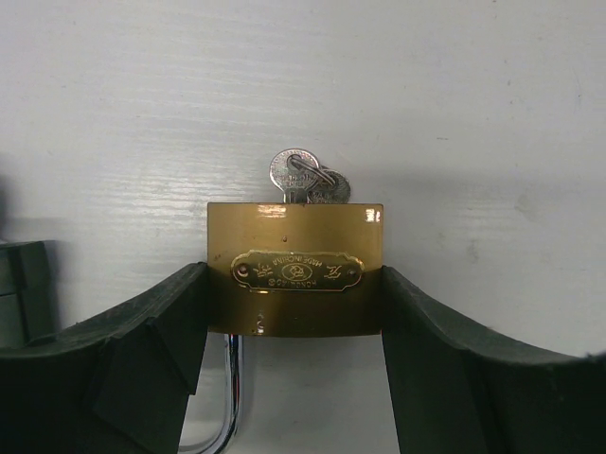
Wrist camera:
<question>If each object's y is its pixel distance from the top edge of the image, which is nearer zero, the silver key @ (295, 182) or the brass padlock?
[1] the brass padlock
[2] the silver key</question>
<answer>2</answer>
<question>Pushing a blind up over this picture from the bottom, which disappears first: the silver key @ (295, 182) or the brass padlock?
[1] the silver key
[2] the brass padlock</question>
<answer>2</answer>
